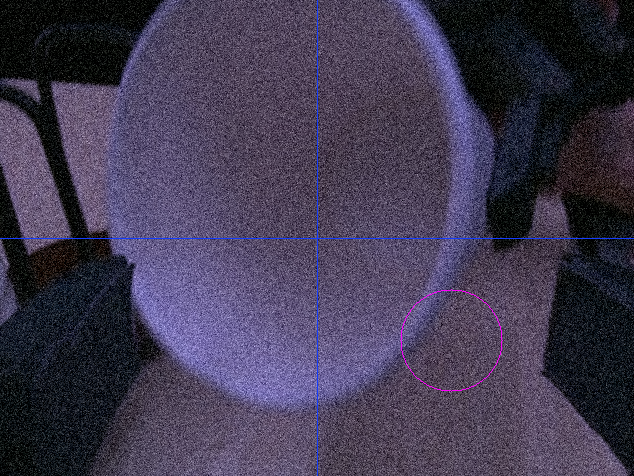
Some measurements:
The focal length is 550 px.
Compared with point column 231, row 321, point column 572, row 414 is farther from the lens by 4 inches.
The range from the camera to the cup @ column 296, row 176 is 6 inches.
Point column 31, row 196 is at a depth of 15 inches.
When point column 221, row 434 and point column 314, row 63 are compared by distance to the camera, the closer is point column 314, row 63.
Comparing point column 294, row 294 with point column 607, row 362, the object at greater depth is point column 294, row 294.
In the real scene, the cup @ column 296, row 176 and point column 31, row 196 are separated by 12 inches, point to point.
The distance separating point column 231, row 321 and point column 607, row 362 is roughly 3 inches.
